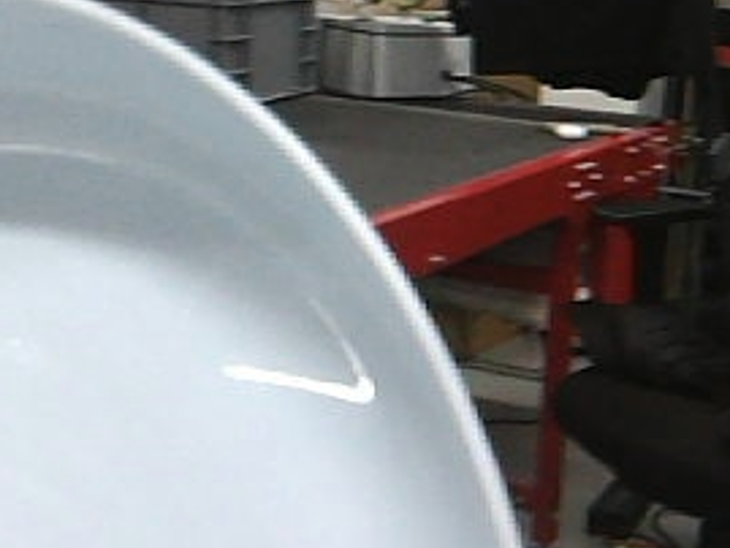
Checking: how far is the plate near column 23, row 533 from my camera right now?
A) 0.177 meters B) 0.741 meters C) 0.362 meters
A) 0.177 meters

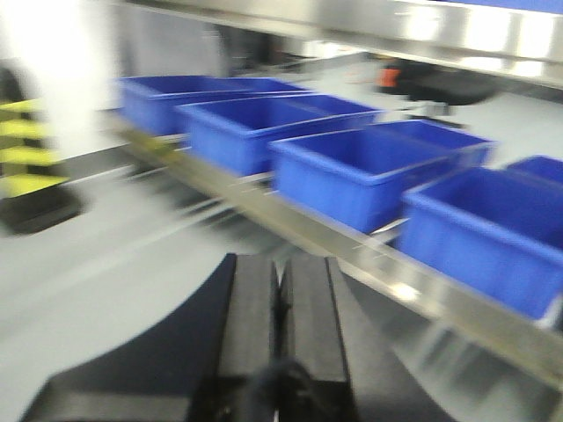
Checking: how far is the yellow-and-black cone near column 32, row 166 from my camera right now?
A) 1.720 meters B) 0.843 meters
A) 1.720 meters

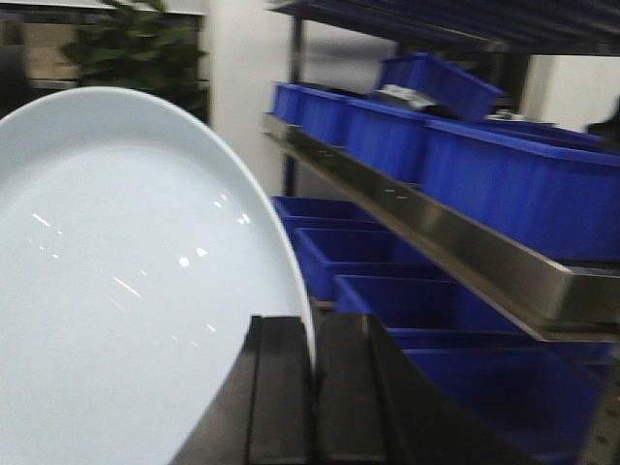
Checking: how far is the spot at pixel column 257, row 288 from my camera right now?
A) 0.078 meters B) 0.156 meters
B) 0.156 meters

